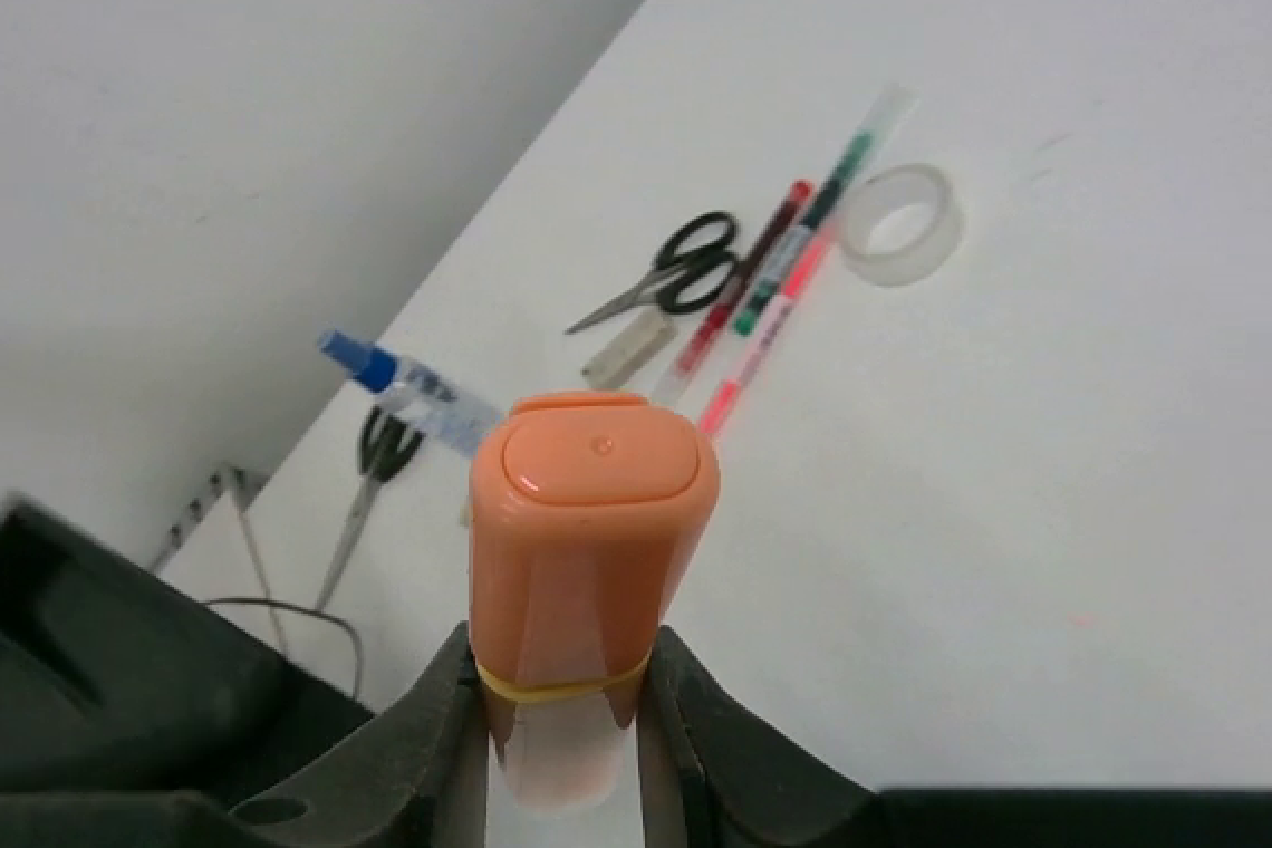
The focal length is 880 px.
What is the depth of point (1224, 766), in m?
0.25
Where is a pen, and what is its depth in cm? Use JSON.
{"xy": [683, 369], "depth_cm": 43.9}
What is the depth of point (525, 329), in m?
0.54
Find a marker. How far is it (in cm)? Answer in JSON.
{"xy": [895, 101], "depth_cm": 42.2}
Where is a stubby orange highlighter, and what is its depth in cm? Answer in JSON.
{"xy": [594, 483], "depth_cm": 8.0}
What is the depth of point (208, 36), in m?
0.58
